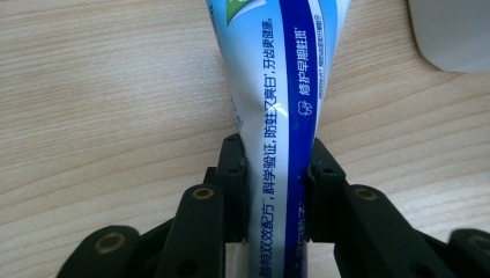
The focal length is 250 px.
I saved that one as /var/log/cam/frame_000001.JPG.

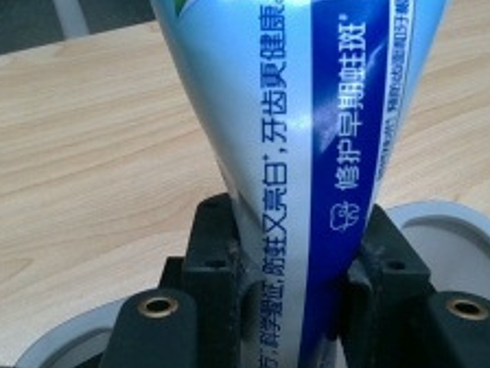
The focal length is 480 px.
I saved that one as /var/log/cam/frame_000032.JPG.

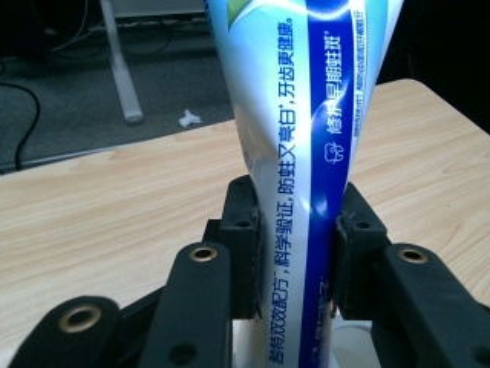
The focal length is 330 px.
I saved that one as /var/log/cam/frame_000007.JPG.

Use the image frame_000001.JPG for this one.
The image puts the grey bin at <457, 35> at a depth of one hundred seven millimetres.
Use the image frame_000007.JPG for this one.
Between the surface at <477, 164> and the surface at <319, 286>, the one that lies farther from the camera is the surface at <477, 164>.
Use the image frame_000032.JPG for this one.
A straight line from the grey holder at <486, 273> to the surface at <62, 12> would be one thousand four hundred thirty-five millimetres long.
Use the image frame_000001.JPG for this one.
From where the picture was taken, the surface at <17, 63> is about one hundred twenty-eight millimetres away.
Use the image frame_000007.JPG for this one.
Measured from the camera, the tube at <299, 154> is seventy-seven millimetres away.
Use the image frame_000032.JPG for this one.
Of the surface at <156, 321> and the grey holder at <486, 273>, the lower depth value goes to the surface at <156, 321>.
